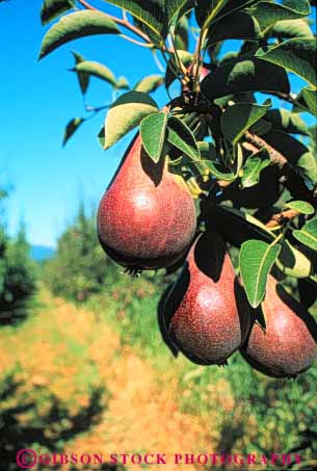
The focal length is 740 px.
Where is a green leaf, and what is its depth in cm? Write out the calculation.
Location: (244, 78)
Edges: (202, 81), (286, 75)
Size in the image = √((286 - 202)² + (81 - 75)²) = 84 px
True size ≈ 6.2 cm
Distance from the camera = focal length × true size / size in the image = 740 × 6.2 / 84 = 54.6 cm
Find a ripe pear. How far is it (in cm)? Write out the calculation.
Location: (146, 213)
Edges: (138, 134), (150, 268)
Size in the image = √((150 - 138)² + (268 - 134)²) = 135 px
True size ≈ 9.8 cm
Distance from the camera = focal length × true size / size in the image = 740 × 9.8 / 135 = 53.7 cm
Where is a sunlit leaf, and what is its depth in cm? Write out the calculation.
Location: (76, 29)
Edges: (42, 42), (110, 19)
Size in the image = √((110 - 42)² + (42 - 19)²) = 72 px
True size ≈ 5.8 cm
Distance from the camera = focal length × true size / size in the image = 740 × 5.8 / 72 = 59.6 cm
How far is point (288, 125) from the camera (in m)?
0.62
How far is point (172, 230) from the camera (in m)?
0.53
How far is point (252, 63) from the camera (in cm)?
53.2
